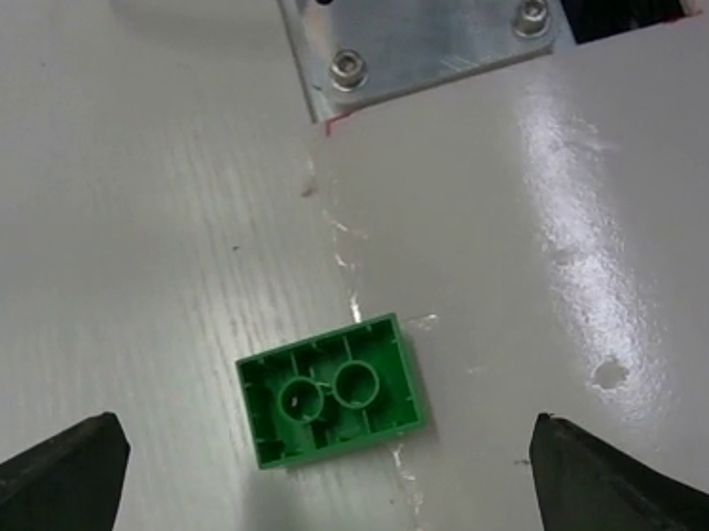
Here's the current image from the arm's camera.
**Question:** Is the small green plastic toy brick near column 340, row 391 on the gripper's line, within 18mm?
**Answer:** no

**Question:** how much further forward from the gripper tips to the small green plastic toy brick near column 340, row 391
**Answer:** 1.7in

